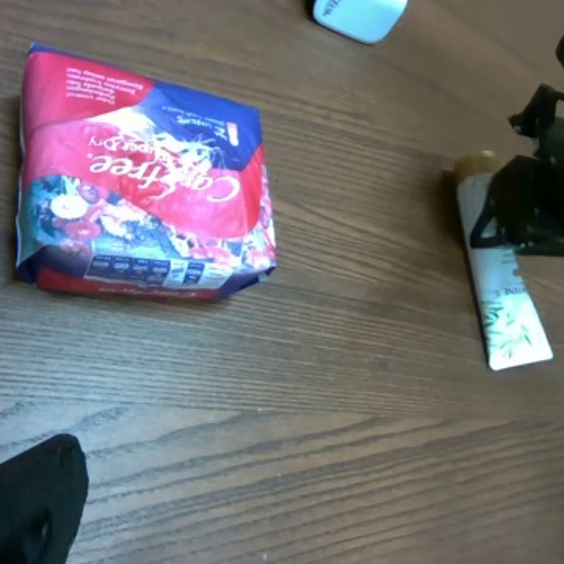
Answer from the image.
Q1. gap between jaw tips and the packet at pixel (144,202)?
A1. 8.1 inches

